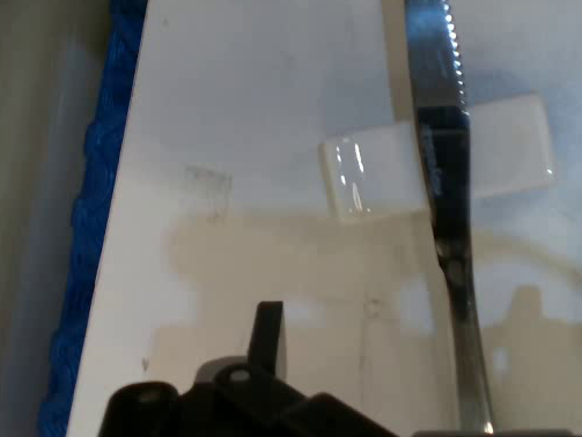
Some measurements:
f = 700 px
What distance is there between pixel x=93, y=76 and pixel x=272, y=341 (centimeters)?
51 cm
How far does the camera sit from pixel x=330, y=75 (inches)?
10 in
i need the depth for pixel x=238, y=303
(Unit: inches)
10 in
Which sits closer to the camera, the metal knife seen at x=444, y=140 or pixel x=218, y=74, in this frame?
The metal knife seen at x=444, y=140
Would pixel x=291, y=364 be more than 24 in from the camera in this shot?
Nope
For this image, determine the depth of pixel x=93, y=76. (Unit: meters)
0.61 m
